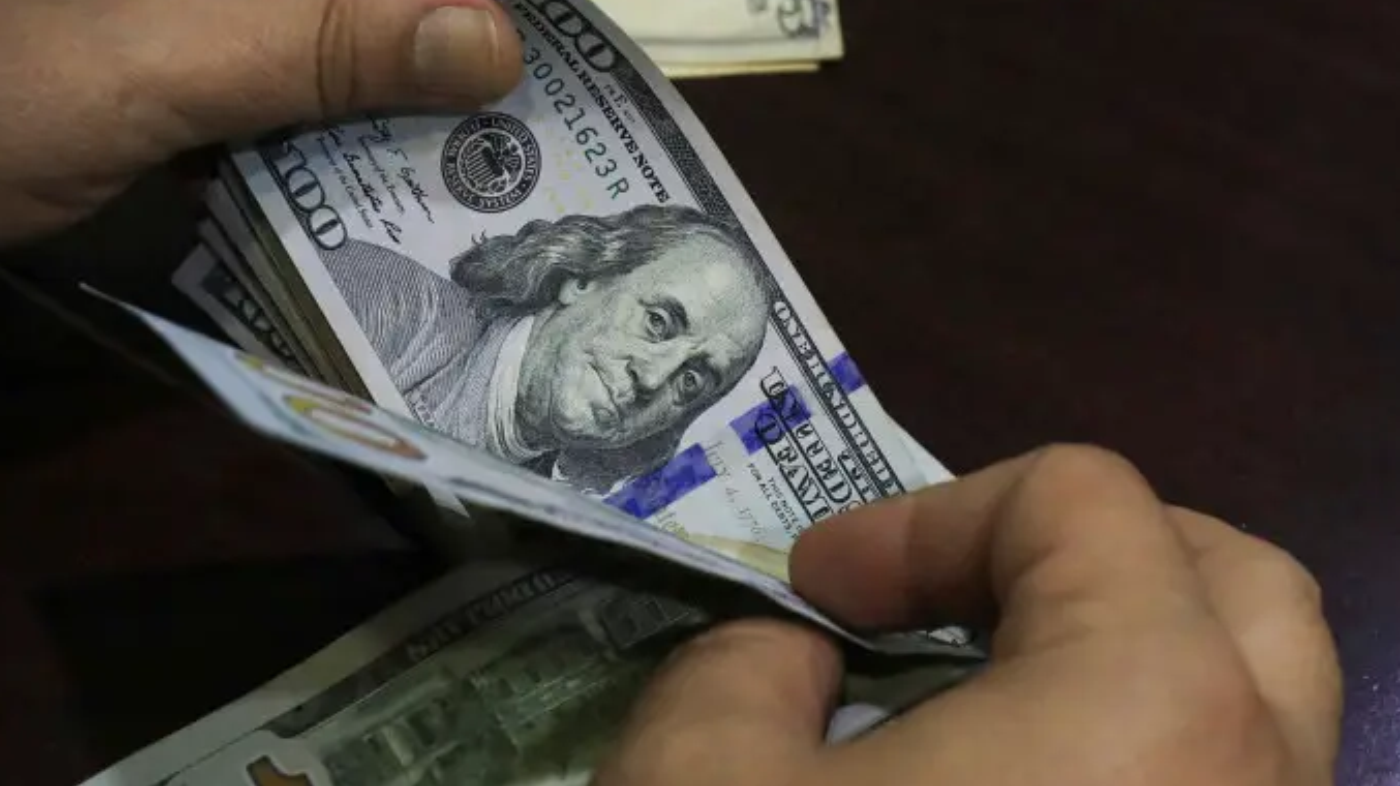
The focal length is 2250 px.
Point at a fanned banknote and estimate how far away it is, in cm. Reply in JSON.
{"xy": [497, 480], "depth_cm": 29.9}
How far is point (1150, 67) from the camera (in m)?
0.415
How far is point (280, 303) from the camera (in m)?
0.378
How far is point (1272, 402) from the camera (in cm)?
37.7
